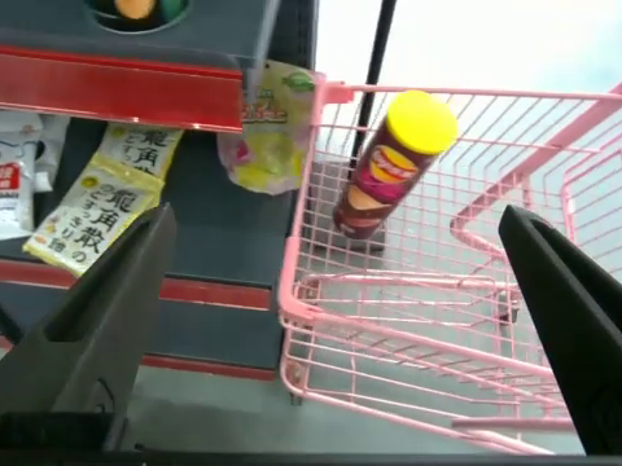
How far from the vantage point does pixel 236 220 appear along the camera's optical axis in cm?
67.0

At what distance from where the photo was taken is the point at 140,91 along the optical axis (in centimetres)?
26.2

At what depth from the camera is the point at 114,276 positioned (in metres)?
0.088

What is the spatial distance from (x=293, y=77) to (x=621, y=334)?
0.549 metres

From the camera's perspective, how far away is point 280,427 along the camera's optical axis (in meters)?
1.013

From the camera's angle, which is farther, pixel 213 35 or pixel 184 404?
pixel 184 404

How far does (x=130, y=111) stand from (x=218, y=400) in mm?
903

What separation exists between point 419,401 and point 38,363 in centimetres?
110.6

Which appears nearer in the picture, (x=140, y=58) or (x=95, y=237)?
(x=140, y=58)

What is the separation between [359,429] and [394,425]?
0.087 m

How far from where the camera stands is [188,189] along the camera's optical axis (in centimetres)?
68.9

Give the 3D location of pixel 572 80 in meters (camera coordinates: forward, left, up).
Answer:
(1.632, -0.988, 0.577)

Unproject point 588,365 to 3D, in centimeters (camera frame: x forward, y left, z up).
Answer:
(8.3, -5.3, -2.6)

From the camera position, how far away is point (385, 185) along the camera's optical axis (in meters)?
0.446

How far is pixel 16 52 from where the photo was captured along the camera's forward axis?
25.3 cm

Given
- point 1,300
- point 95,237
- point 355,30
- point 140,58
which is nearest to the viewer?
point 140,58

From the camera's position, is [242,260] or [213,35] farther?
[242,260]

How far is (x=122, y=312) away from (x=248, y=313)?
36.73 inches

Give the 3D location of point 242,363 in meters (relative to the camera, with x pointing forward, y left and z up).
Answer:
(0.953, 0.154, -0.293)

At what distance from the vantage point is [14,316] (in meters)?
0.978

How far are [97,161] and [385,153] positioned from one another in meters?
0.500

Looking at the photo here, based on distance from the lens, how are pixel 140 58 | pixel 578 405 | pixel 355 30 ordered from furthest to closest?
pixel 355 30, pixel 140 58, pixel 578 405

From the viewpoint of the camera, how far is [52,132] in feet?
2.284
